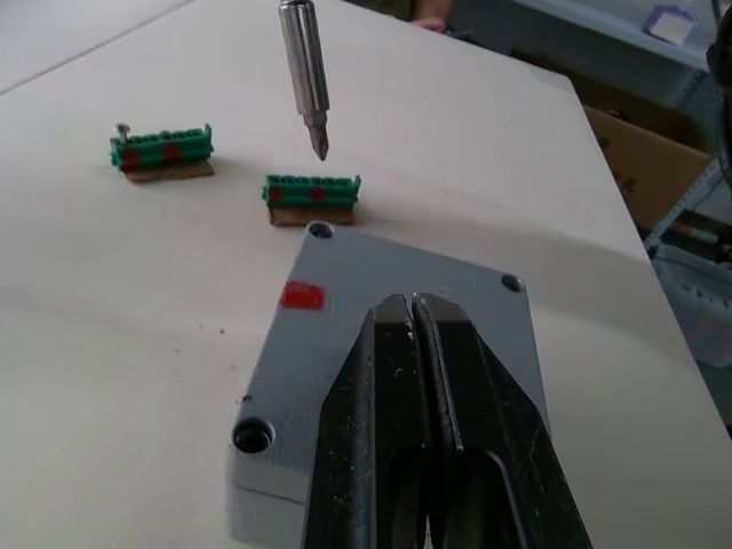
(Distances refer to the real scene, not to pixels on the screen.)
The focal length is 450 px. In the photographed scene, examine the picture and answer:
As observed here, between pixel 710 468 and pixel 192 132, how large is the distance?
0.29 metres

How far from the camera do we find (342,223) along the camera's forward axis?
9.22 inches

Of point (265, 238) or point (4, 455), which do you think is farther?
point (265, 238)

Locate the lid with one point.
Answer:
(334, 355)

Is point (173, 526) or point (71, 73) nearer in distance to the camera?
point (173, 526)

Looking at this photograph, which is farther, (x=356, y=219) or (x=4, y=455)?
(x=356, y=219)

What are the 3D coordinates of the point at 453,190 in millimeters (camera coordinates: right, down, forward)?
(55, -53, 286)

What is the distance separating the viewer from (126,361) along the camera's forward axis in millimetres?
154

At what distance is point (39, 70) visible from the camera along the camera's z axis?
0.881 feet

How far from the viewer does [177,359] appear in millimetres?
159

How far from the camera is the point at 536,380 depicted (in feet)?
0.37

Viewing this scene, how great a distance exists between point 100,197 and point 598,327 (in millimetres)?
253

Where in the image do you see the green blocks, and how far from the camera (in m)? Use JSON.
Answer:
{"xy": [311, 190], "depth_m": 0.224}

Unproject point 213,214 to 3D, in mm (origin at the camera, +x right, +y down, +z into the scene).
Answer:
(-75, -29, 218)

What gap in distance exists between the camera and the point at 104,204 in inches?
8.07

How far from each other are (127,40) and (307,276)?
12.06 inches

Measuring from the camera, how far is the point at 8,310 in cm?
15.6

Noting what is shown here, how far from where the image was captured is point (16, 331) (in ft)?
0.50
